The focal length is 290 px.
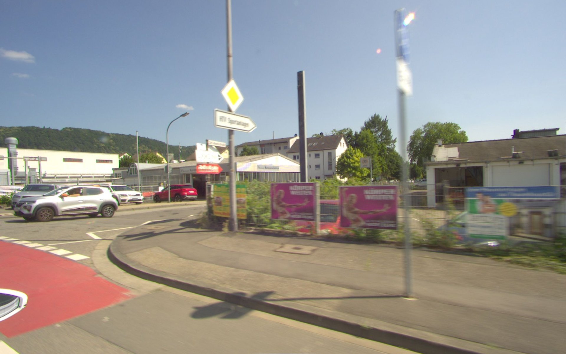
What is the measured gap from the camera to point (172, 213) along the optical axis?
47.6ft

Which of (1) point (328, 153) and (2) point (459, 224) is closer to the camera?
(2) point (459, 224)

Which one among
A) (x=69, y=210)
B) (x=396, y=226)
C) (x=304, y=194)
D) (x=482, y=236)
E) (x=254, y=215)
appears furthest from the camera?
(x=69, y=210)

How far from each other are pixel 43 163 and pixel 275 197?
277 ft

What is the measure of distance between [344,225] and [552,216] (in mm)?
3322

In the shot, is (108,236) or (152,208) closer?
(108,236)

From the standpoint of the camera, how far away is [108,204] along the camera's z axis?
1389 cm

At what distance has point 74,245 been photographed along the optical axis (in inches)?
263

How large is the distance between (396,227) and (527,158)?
25.2 metres

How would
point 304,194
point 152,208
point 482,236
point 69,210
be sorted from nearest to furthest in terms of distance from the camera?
point 482,236, point 304,194, point 69,210, point 152,208

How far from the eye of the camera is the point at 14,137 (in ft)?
146

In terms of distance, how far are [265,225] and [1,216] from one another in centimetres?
1345

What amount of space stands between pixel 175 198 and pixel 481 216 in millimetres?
23070

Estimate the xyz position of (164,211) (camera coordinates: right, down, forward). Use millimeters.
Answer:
(-6497, 1514, 15861)

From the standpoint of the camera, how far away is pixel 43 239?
7436mm

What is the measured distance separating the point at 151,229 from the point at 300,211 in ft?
14.1

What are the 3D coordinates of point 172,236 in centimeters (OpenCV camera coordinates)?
(-264, 123, 691)

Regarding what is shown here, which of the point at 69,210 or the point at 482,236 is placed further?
the point at 69,210

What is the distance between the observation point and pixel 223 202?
776 centimetres

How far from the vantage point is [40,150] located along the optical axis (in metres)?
68.5

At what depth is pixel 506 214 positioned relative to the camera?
475 cm

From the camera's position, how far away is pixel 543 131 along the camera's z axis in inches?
1902

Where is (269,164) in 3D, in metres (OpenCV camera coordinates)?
(-2.10, -2.65, 43.77)
